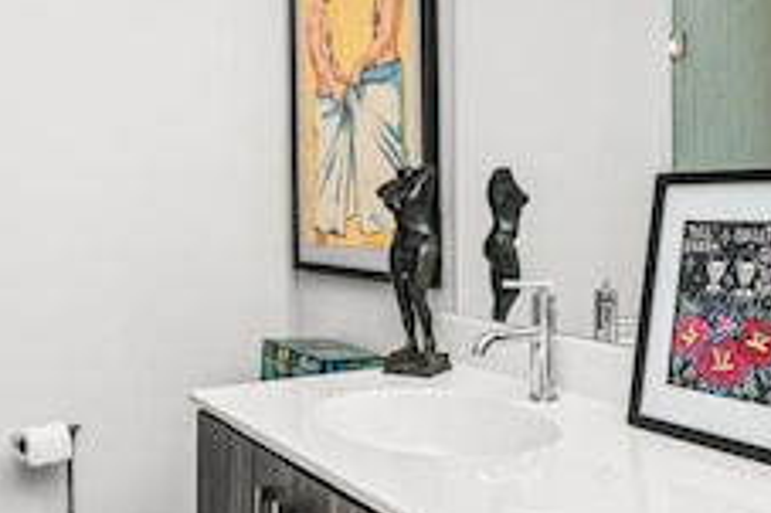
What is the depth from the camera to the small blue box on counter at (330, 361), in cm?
220.9
